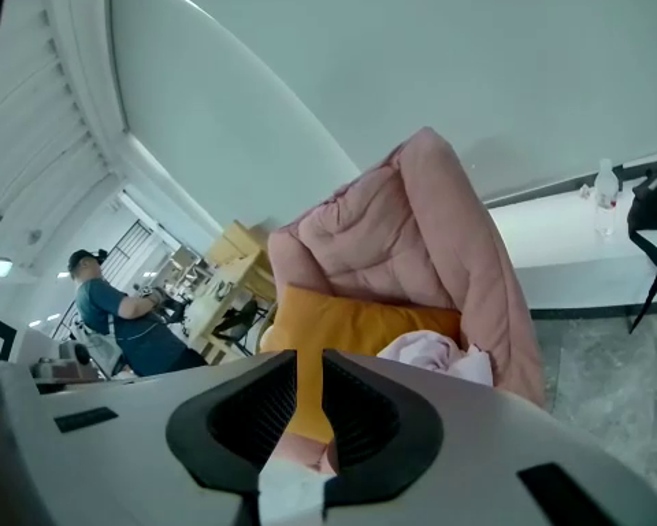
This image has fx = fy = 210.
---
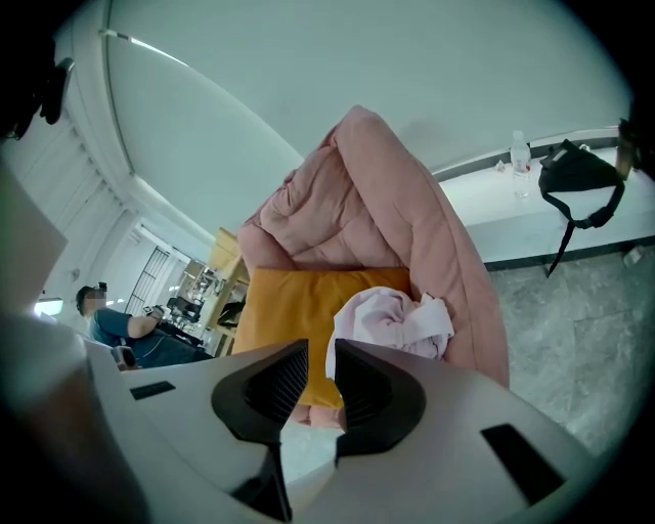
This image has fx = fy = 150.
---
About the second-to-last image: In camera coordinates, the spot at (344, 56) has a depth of 17.1 in.
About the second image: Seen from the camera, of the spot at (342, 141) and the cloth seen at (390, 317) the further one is the spot at (342, 141).
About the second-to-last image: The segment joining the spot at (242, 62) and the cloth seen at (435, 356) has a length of 42.7 in.
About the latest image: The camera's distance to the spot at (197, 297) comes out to 122.9 in.
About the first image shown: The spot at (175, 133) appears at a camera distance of 43.2 in.
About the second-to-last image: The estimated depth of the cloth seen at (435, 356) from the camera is 13.8 in.
